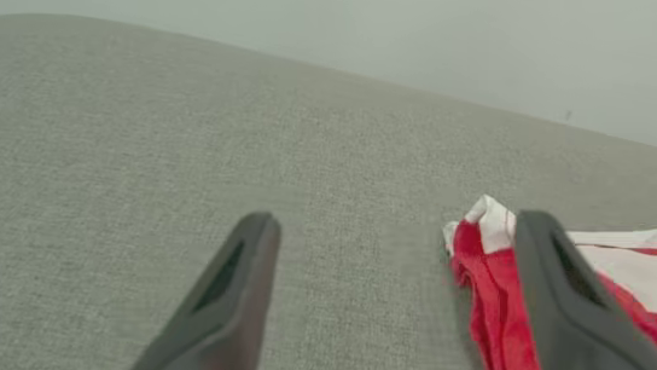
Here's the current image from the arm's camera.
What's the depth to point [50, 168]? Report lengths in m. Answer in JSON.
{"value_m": 0.264}
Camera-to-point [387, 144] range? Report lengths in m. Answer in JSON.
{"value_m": 0.315}
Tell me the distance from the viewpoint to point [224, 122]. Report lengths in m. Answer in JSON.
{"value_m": 0.310}
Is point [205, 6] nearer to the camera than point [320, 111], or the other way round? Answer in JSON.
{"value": "point [320, 111]"}
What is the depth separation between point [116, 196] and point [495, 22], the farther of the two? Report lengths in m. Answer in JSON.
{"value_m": 0.331}
